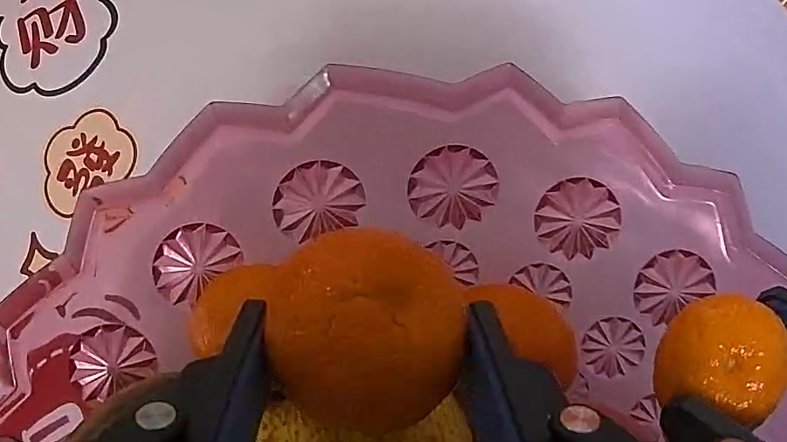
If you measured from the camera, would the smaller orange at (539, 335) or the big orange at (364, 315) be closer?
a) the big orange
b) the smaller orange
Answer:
a
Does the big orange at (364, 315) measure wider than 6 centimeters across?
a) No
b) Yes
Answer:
a
